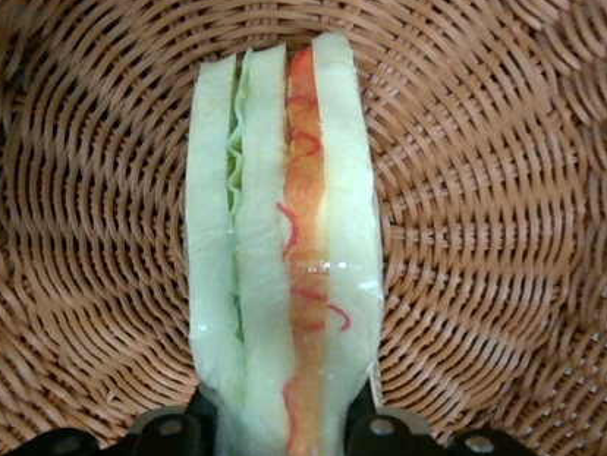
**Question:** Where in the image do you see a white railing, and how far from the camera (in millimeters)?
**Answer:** This photo doesn't show any white railing.

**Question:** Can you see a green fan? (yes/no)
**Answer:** no

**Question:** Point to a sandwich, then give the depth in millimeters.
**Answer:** (286, 280), 135 mm

